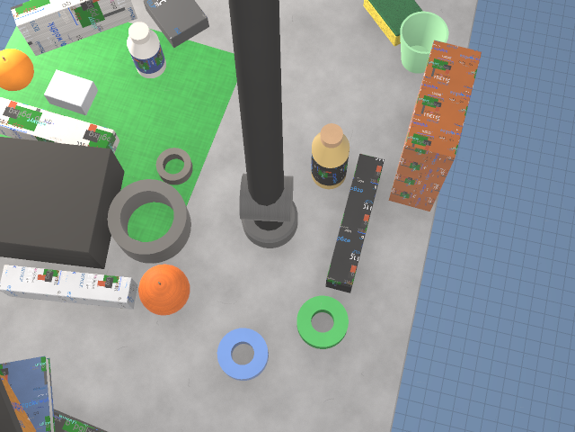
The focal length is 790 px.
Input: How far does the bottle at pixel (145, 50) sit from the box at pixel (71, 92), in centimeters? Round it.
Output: 13 centimetres
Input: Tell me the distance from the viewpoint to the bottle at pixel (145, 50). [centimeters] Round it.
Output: 116 centimetres
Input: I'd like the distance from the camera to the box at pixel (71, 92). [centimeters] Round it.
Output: 119 centimetres
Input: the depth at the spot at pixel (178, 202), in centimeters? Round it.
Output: 111 centimetres
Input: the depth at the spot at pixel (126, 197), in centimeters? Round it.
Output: 112 centimetres
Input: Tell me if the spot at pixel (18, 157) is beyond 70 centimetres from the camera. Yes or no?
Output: yes
